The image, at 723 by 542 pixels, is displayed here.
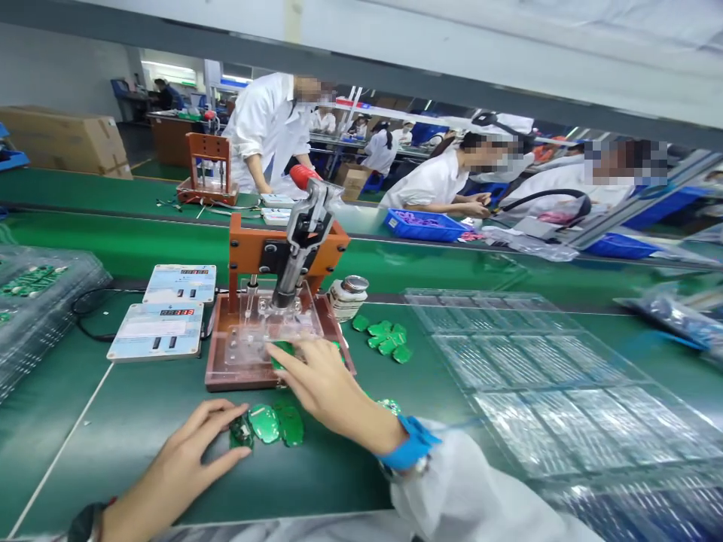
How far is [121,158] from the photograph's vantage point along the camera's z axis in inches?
56.40

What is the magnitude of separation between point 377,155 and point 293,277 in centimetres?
396.9

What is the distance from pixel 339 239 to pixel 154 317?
0.337 m

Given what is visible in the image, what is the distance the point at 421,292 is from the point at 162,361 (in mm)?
557

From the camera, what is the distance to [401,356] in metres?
0.459

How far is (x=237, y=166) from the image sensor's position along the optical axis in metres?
1.025

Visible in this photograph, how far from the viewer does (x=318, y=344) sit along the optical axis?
0.273 m

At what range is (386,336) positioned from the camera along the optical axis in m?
0.476

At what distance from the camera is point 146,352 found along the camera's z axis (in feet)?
0.844

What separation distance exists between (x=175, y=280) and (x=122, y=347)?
0.172 m

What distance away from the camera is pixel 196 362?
29.9 cm

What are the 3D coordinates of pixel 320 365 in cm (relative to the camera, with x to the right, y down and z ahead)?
(-4.3, 13.3, 25.3)

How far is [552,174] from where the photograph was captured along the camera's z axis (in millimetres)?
1631

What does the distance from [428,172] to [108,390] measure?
1.411 m

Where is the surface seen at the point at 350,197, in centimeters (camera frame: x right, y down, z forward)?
(-16.9, -141.9, 355.0)

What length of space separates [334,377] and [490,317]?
1.680 feet

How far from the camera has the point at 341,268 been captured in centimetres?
181.5

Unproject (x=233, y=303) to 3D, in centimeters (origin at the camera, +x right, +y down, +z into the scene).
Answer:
(-16.6, 5.9, 27.9)
